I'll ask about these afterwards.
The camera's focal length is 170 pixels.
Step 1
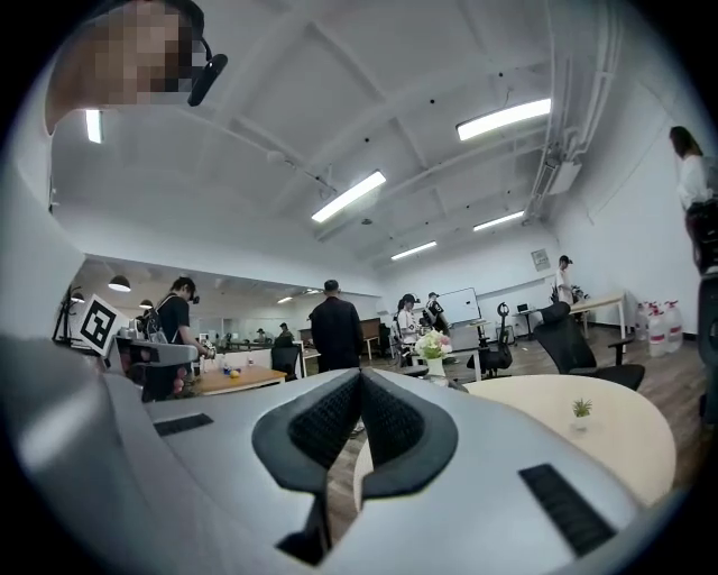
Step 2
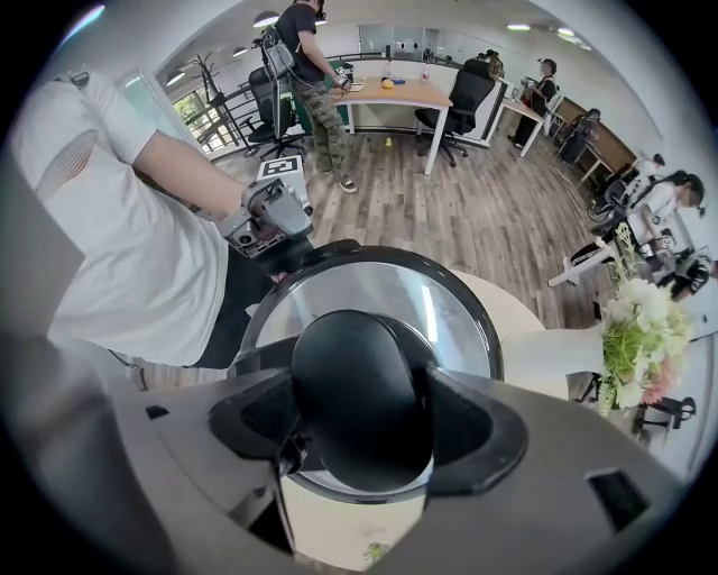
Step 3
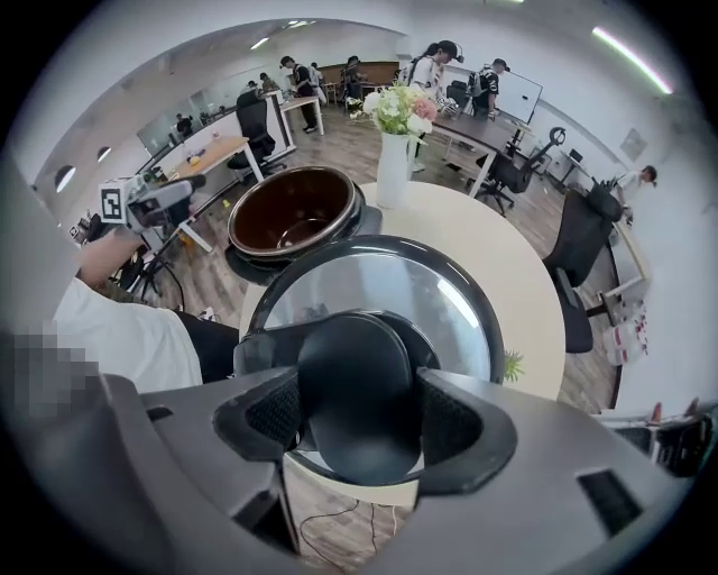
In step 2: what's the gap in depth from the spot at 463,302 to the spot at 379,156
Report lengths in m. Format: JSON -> {"answer_m": 1.53}
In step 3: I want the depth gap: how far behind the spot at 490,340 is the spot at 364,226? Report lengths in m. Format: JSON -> {"answer_m": 0.13}
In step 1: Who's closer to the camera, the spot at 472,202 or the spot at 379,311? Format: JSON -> {"answer": "spot at 472,202"}
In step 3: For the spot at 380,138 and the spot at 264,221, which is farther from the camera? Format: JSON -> {"answer": "spot at 380,138"}
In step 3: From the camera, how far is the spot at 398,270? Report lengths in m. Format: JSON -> {"answer_m": 0.13}
